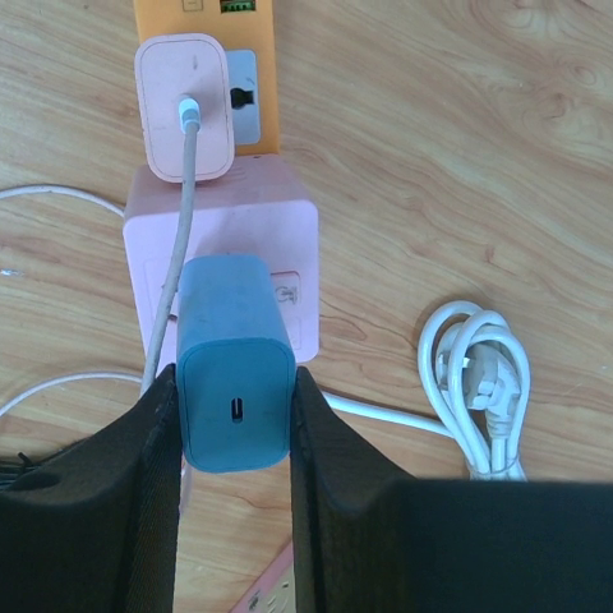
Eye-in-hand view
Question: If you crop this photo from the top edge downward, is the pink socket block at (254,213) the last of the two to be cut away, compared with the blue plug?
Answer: No

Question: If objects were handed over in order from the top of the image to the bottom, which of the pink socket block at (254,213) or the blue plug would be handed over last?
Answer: The blue plug

